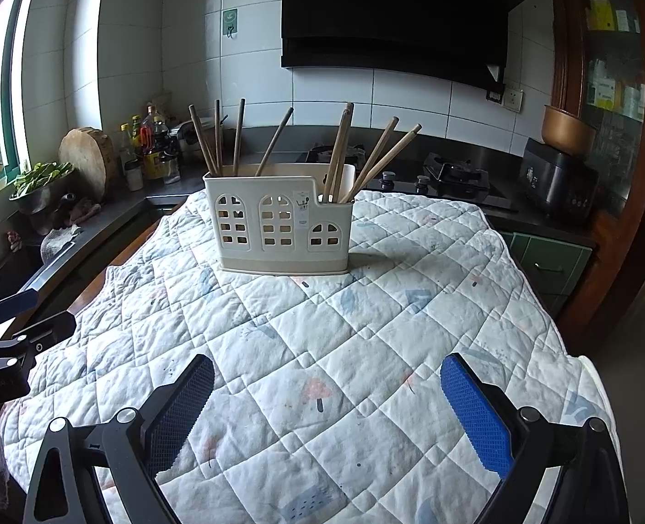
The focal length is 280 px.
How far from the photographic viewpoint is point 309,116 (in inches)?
43.11

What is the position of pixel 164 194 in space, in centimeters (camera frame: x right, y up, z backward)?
(-50.8, 22.5, -78.9)

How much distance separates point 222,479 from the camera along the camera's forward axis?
0.555ft

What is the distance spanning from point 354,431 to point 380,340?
11.5cm

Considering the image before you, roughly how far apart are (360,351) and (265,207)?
0.206 metres

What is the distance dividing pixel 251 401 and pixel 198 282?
0.691 feet

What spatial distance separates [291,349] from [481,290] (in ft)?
0.955

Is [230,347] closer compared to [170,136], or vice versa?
[230,347]

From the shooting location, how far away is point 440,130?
1.044 m

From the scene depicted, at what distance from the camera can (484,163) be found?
105.6 centimetres

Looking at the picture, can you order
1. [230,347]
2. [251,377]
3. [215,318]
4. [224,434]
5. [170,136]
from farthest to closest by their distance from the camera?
[170,136] → [215,318] → [230,347] → [251,377] → [224,434]

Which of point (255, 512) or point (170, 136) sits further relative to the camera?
point (170, 136)

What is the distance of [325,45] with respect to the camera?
0.856m

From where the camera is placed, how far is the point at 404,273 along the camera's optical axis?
0.410 m

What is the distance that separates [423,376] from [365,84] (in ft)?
3.673

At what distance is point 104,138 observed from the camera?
64.3 cm

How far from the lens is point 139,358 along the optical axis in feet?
0.873

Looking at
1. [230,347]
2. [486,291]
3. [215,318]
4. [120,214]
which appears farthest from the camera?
[120,214]

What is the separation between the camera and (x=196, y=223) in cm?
54.5

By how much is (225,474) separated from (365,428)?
0.129 metres

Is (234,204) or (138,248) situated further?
(138,248)

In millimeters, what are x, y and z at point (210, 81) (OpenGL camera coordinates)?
(-510, 832, -1020)

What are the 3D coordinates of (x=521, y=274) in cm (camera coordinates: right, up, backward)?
(35.4, -1.6, -41.0)
